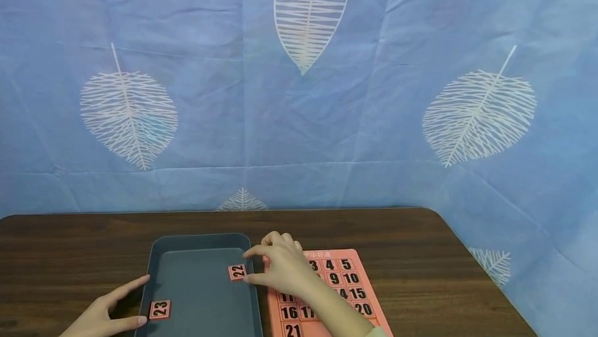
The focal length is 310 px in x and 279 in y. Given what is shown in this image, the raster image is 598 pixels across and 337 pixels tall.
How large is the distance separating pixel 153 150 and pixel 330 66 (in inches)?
14.38

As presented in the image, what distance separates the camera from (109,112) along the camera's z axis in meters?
0.496

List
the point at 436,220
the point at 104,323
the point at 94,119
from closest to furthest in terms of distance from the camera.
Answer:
1. the point at 104,323
2. the point at 94,119
3. the point at 436,220

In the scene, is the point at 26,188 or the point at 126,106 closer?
the point at 126,106

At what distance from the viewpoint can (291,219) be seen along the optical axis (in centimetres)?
70.5

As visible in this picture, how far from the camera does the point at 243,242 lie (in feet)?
1.979

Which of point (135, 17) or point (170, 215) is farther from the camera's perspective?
point (170, 215)

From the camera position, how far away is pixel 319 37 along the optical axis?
0.493m

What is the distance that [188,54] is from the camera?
464 mm

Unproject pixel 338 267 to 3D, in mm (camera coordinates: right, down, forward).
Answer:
(72, 205, 611)

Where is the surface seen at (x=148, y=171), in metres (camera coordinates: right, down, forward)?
(-0.307, 0.006, 0.600)

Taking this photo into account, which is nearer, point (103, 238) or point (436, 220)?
point (103, 238)

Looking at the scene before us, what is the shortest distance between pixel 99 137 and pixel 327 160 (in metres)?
0.450

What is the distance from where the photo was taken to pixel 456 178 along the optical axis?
0.724 meters

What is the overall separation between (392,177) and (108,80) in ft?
1.999

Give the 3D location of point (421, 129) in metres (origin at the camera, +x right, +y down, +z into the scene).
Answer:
(0.234, -0.085, 0.662)

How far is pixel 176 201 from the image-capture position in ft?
2.248

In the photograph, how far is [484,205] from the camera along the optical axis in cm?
68.7

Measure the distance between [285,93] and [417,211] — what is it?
1.573 ft

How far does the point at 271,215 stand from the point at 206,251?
0.187m

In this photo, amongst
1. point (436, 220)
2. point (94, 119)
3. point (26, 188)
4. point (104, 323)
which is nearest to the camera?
point (104, 323)

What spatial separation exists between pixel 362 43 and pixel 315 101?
0.406 feet

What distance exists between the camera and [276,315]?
0.512m
